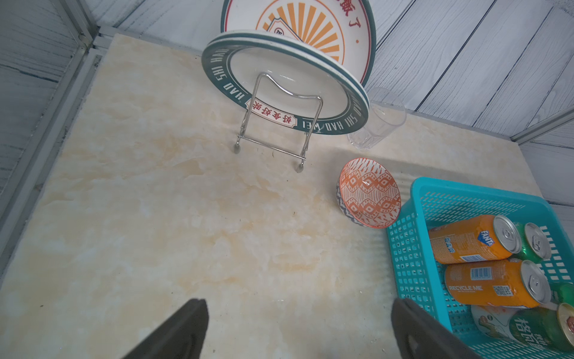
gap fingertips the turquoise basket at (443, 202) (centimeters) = 36.2
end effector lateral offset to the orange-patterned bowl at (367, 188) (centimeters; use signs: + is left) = -13.8
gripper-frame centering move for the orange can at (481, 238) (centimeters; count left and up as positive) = -28.0, -10.8
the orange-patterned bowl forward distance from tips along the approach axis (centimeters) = 26.8
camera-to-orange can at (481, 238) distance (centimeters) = 29.9
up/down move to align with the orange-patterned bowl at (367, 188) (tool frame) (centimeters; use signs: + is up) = -8.0
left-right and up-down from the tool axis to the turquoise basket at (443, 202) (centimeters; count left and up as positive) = -25.9, -8.9
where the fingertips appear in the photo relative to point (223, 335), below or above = above
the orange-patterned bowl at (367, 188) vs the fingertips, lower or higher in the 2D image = higher
